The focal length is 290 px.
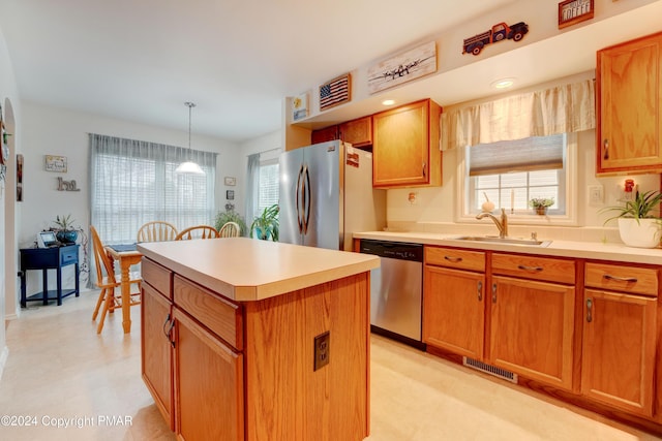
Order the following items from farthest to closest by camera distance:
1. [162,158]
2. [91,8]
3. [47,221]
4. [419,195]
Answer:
1. [162,158]
2. [47,221]
3. [419,195]
4. [91,8]

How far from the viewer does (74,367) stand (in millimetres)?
2047

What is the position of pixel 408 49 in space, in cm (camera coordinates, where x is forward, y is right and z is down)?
(227, 59, -133)

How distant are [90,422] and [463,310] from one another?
2.27 meters

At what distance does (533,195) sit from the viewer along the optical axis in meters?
2.39

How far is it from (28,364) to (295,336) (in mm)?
2418

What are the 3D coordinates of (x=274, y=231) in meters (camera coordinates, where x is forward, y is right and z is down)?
(4.41, -0.84, 0.17)

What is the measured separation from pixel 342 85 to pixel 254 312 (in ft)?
8.06

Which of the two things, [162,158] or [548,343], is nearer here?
[548,343]

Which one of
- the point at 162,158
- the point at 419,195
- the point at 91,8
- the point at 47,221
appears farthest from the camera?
the point at 162,158

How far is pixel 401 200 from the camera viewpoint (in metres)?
3.07

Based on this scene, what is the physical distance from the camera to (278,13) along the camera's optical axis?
6.38 ft

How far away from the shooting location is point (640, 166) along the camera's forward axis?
165cm

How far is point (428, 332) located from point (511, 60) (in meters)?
1.95

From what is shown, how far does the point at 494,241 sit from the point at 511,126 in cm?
92

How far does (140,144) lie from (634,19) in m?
5.23

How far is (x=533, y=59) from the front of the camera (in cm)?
188

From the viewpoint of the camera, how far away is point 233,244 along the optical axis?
1.74 m

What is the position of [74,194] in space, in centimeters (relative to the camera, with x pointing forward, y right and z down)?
(390, -339, -34)

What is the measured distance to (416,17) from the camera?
194 cm

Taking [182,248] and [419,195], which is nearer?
[182,248]

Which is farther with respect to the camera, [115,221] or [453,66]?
[115,221]

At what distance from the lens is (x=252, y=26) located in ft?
6.81
